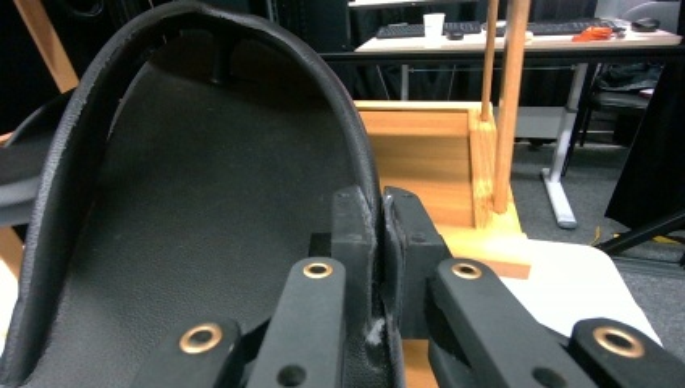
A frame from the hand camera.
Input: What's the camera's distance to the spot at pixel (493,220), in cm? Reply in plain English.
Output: The spot at pixel (493,220) appears at a camera distance of 16.6 cm.
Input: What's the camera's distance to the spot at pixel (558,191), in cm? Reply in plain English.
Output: The spot at pixel (558,191) appears at a camera distance of 164.3 cm.
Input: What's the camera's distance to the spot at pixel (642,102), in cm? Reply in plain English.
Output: The spot at pixel (642,102) appears at a camera distance of 154.3 cm.
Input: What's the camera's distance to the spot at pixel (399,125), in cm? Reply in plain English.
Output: The spot at pixel (399,125) appears at a camera distance of 30.2 cm.
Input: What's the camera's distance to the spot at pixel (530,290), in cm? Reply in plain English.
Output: The spot at pixel (530,290) appears at a camera distance of 37.4 cm.
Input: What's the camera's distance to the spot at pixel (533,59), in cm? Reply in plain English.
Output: The spot at pixel (533,59) appears at a camera distance of 105.5 cm.
